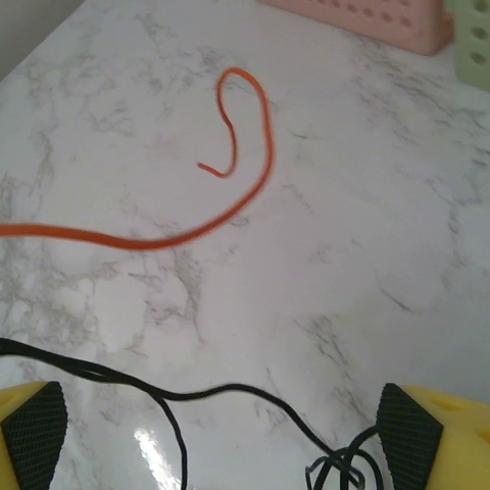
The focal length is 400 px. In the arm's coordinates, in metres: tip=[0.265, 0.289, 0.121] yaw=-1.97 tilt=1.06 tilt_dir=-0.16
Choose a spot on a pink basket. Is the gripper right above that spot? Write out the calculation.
Pink basket: at (418, 26)
Spot straight below the gripper: (321, 447)
Gap right in the picture ~ 0.092 m
Gap up in the picture ~ 0.215 m
Picture right, in the arm's axes = (cos(yaw), sin(yaw)) = (cos(-1.97), sin(-1.97)) = (-0.389, -0.921)
Picture up, in the arm's axes = (-sin(yaw), cos(yaw)) = (0.921, -0.389)
Move = gap right * picture right + gap up * picture up = 0.092 * (-0.389, -0.921) + 0.215 * (0.921, -0.389) = (0.162, -0.168) m
New position = tip + move = (0.265, 0.289) + (0.162, -0.168) = (0.427, 0.121) m
Length of the move = sqrt(0.162**2 + (-0.168)**2) = 0.233 m
Lined up (within 0.02 m)? 0.233 >= 0.02, so no
